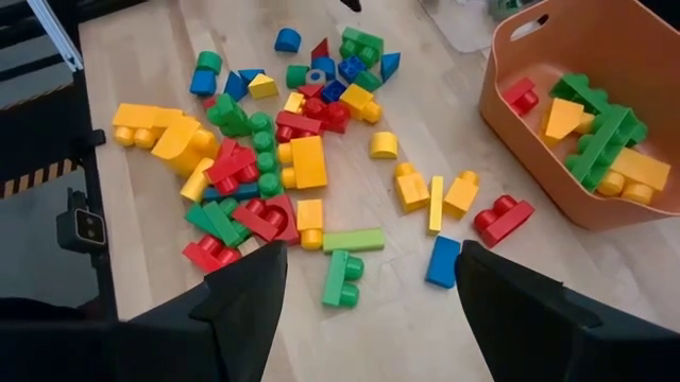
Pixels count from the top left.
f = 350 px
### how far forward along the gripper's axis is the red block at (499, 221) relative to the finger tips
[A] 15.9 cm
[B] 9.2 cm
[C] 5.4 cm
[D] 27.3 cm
[D] 27.3 cm

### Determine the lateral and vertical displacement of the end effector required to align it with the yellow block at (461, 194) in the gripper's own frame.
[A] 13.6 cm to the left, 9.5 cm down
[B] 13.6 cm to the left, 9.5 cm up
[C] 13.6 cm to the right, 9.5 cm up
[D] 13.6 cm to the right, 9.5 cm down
[D] 13.6 cm to the right, 9.5 cm down

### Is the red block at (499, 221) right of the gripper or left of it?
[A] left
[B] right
[B] right

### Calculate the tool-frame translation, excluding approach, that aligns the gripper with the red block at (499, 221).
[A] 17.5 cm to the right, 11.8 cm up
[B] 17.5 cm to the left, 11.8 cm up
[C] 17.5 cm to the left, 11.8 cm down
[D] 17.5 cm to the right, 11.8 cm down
[D] 17.5 cm to the right, 11.8 cm down

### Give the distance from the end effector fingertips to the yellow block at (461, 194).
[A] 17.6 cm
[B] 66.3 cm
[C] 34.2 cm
[C] 34.2 cm

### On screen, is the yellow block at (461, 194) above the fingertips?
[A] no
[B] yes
[B] yes

